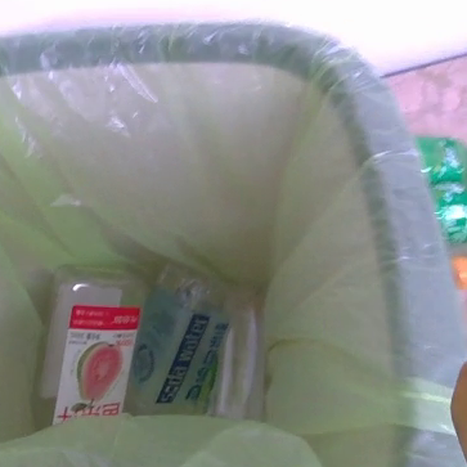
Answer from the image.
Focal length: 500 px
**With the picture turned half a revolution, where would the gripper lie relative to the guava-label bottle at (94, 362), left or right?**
Left

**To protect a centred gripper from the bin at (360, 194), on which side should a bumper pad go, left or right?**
Right

